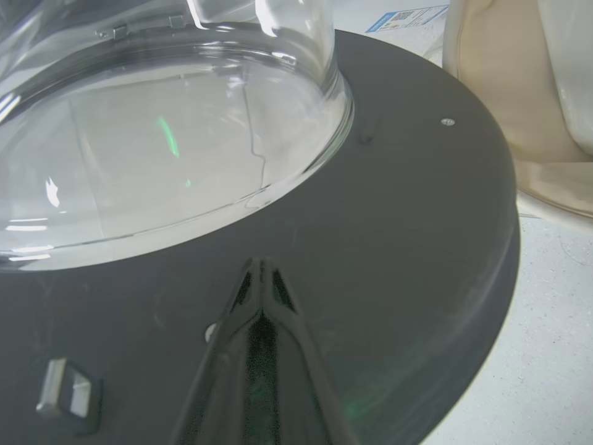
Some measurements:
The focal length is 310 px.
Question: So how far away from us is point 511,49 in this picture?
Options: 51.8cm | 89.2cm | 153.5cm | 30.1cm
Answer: 30.1cm

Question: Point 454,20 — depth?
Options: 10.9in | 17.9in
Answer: 10.9in

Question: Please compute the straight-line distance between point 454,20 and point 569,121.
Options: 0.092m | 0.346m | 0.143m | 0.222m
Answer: 0.143m

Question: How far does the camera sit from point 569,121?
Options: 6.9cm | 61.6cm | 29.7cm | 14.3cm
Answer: 29.7cm

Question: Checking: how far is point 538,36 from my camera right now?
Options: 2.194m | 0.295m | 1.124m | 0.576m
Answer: 0.295m

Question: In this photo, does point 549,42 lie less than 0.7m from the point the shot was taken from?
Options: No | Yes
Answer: Yes

